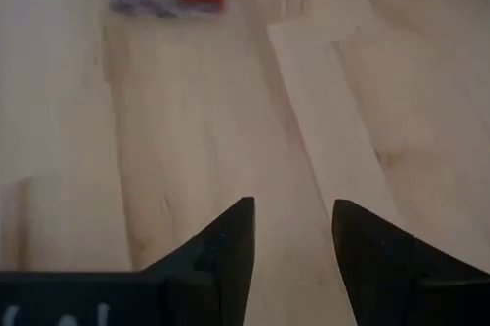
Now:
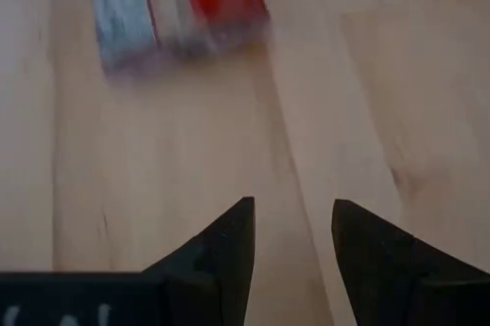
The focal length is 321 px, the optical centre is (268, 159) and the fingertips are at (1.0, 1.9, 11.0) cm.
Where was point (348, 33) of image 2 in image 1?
[337, 55]
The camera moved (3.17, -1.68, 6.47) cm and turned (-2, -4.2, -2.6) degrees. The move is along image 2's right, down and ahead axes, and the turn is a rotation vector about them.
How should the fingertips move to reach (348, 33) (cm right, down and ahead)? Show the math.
In image 1: (337, 55)
Lens distortion: small
Corrected for the turn = (337, 55) rotated by (2, 4.2, 2.6) degrees = (368, 44)
Shift in x = 368 - 348 = 20 px
Pixels from centre = 368 - 268 = 100 px
Depth = (focal length * move right - pixels from centre * move ahead) / shift = (321 * 3.17 - 100 * 6.47) / 20 = (1017.57 - 647) / 20 = 370.57 / 20 = 18.5 cm
Right of the camera = (x - centre x) * depth / focal length = (348 - 268) * 18.5 / 321 = 4.6 cm
Down from the camera = (y - centre y) * depth / focal length = (33 - 159) * 18.5 / 321 = -7.3 cm
From the fingertips = (right, down, depth) - fingertips = (4.6, -7.3, 18.5) - (1.0, 1.9, 11.0) = (3.6, -9.2, 7.5) cm
Between the fingers? no
